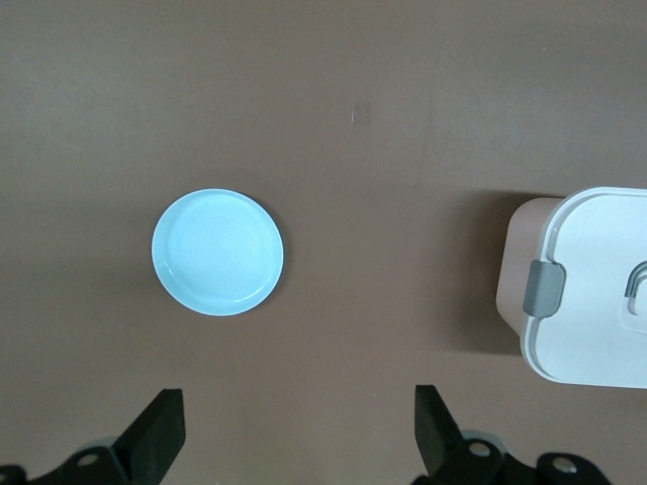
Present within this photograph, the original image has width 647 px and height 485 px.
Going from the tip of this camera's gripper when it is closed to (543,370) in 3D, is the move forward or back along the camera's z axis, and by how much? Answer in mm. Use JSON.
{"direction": "forward", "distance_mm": 299}

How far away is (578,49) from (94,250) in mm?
736

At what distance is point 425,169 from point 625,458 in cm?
61.1

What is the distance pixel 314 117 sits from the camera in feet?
1.763

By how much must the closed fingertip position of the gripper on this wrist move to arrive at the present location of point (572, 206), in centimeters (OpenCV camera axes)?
(28.0, -10.6, 26.2)

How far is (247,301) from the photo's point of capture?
1.895ft

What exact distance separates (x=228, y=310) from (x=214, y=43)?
14.51 inches

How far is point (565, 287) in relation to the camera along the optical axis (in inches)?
17.29

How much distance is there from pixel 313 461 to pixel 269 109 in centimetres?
56.2

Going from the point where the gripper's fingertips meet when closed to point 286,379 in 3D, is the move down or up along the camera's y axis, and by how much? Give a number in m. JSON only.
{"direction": "down", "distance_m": 0.147}

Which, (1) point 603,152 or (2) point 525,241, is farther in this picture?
(1) point 603,152

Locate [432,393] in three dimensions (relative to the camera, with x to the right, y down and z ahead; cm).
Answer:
(3.8, 5.3, 14.1)

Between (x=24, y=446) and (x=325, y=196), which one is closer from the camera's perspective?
(x=325, y=196)

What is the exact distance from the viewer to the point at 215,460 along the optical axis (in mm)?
646

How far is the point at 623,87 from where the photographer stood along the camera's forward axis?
21.35 inches

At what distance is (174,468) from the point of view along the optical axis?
64.7 cm

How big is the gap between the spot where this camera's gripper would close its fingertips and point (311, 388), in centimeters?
48.7

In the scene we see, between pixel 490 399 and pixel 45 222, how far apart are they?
2.407 ft

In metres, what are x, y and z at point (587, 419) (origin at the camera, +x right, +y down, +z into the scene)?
(0.437, 0.290, 0.650)

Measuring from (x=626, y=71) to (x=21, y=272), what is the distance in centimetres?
90.7

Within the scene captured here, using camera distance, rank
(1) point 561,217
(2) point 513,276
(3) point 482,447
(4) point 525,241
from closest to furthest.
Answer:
(3) point 482,447 → (1) point 561,217 → (4) point 525,241 → (2) point 513,276

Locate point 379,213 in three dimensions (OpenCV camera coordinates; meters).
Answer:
(0.077, -0.048, 0.568)

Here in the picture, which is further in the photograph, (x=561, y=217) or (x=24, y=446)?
(x=24, y=446)

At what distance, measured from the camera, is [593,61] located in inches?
21.02

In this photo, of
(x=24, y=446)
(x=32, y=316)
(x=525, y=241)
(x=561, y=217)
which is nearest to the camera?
(x=561, y=217)

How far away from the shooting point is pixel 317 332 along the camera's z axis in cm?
60.4

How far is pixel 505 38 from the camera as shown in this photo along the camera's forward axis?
0.524 m
